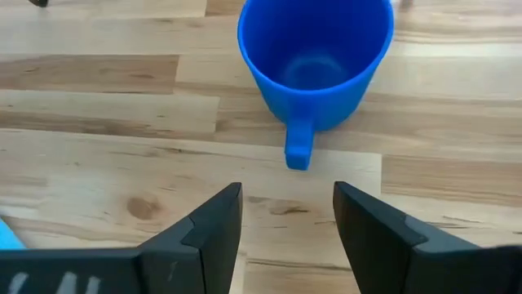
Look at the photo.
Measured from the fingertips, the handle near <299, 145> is 4.6 centimeters away.
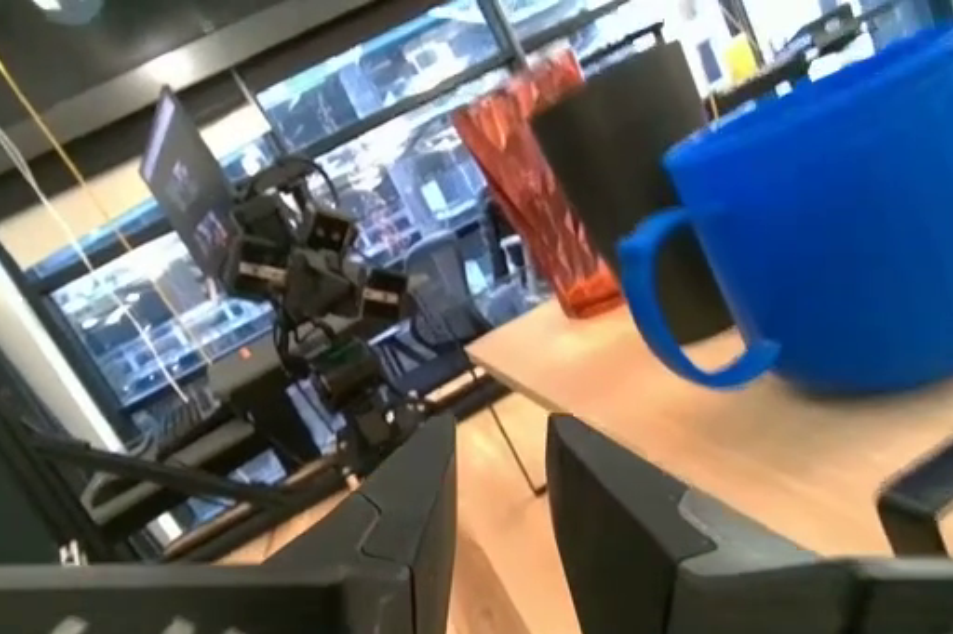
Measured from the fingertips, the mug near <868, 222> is 12.0 centimeters away.
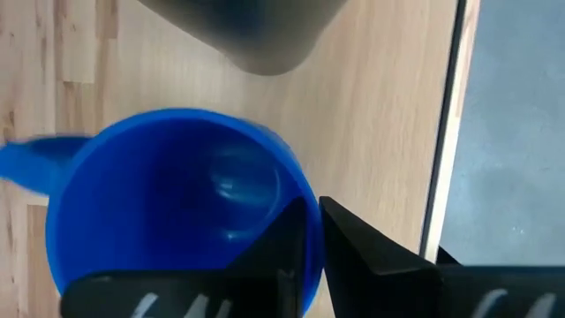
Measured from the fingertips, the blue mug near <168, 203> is 6.9 centimeters away.
